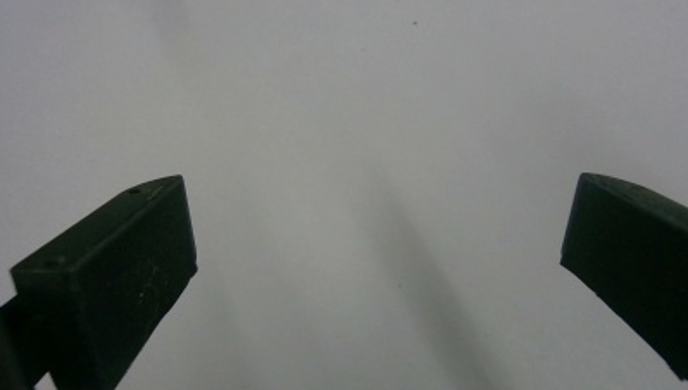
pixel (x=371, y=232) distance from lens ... 18 cm
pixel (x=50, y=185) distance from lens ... 21 cm
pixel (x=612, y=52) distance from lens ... 21 cm
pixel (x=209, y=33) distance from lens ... 24 cm
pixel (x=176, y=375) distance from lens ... 16 cm
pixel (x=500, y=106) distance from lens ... 20 cm
